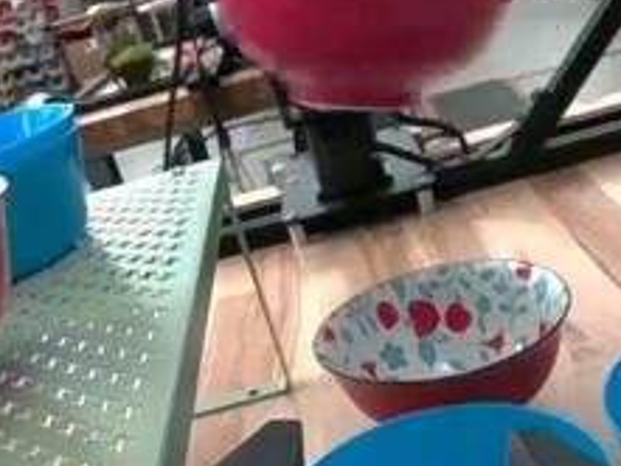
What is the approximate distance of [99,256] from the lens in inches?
15.39

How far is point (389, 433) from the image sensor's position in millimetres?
363

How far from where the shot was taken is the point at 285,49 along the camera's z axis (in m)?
0.35

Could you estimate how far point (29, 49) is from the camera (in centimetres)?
319.9

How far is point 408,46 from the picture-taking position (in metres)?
0.34

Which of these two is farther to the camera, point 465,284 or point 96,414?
point 465,284

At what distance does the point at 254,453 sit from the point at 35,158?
12.58 inches

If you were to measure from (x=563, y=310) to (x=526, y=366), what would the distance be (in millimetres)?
32

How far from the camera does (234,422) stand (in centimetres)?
50.8

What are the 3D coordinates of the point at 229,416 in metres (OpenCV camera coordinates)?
(-0.047, 0.106, 0.518)

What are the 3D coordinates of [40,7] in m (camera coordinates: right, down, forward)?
(-0.989, -0.824, 3.456)

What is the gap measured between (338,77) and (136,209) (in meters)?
0.15

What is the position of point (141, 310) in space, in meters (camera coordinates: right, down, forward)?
(-0.058, 0.027, 0.315)

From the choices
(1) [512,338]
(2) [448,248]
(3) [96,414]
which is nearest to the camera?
(3) [96,414]

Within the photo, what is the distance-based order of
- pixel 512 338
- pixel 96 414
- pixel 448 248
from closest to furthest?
pixel 96 414 → pixel 512 338 → pixel 448 248

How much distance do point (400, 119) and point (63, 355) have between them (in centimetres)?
53.7

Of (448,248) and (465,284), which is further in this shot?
(448,248)

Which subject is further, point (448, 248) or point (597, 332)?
point (448, 248)

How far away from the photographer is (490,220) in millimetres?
692

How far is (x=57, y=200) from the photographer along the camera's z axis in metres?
0.40

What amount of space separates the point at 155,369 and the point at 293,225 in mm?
495

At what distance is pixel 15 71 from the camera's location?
3093 mm

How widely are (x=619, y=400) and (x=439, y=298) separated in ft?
0.44
